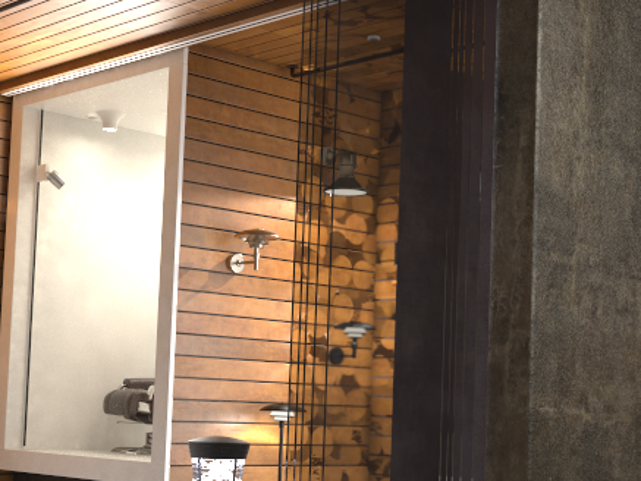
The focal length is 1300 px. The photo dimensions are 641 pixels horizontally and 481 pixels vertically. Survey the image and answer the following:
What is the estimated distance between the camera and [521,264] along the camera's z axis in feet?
12.0

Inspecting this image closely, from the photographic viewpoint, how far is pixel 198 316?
8.01 m

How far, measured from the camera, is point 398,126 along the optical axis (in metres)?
5.76

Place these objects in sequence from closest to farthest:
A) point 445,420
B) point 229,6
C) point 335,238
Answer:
point 335,238, point 445,420, point 229,6

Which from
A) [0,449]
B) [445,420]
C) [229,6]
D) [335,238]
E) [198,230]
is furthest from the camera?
[0,449]

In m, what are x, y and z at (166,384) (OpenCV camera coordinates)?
(-0.93, 0.87, 7.83)

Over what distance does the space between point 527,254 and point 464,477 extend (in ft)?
8.19

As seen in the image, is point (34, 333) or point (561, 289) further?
point (34, 333)

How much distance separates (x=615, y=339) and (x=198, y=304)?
4.43 metres

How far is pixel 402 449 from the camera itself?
564cm

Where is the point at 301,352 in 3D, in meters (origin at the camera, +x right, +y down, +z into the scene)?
(-0.08, 0.48, 5.50)

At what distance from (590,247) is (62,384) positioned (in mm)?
6313

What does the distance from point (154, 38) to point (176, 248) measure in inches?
50.9

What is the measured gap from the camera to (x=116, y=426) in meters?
9.76

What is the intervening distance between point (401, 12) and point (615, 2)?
1.91 meters

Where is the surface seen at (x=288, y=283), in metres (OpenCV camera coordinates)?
(-0.21, 0.29, 8.55)

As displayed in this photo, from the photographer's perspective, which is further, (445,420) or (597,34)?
(445,420)

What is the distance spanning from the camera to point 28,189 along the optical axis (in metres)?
9.39

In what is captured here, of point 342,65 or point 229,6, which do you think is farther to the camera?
point 229,6

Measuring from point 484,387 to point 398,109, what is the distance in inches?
57.0

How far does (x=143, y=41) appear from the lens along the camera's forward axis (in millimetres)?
8116

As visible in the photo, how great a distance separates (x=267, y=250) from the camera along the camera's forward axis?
27.7ft

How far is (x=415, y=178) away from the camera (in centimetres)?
582
